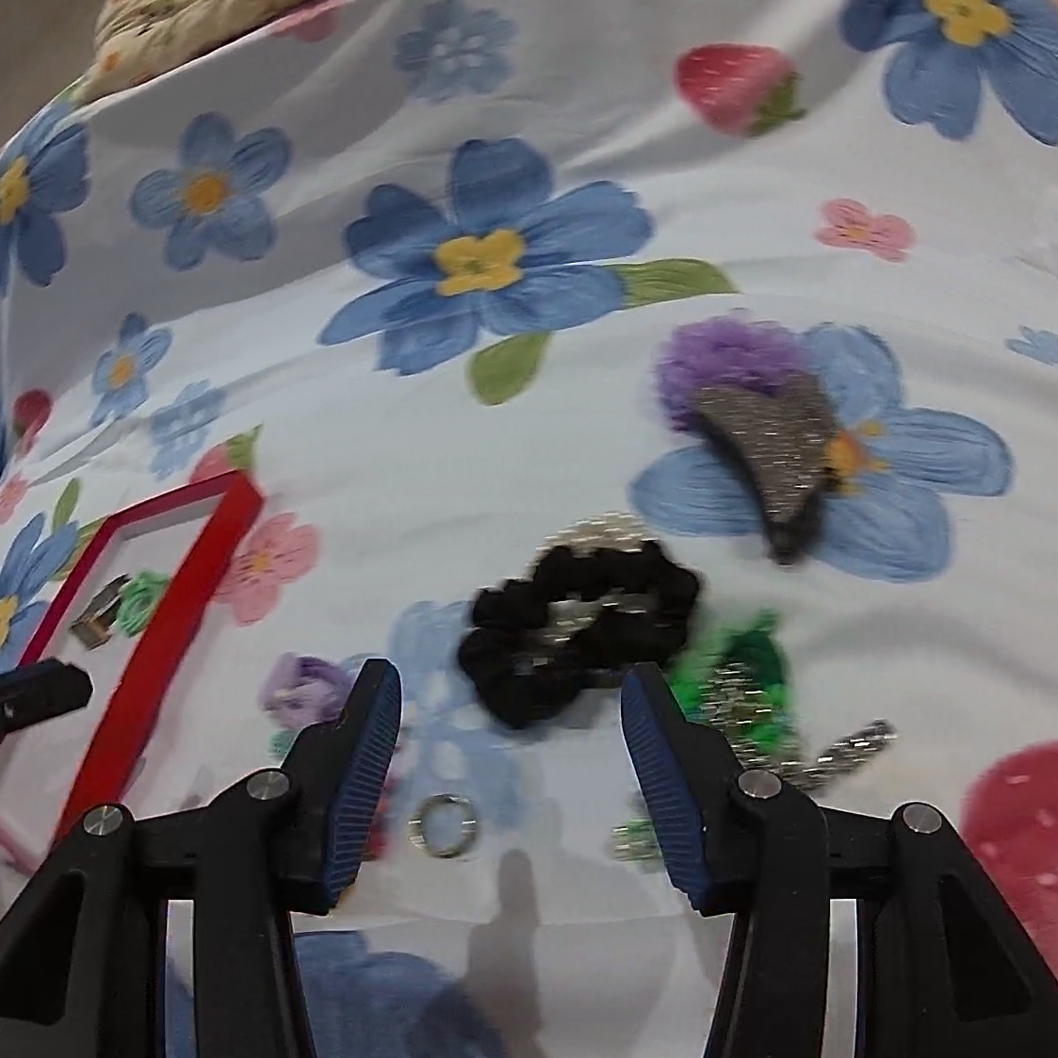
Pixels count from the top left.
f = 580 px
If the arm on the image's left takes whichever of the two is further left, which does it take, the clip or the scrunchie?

the scrunchie

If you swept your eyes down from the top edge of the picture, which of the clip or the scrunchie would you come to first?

the clip

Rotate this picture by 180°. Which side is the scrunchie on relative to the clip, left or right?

right

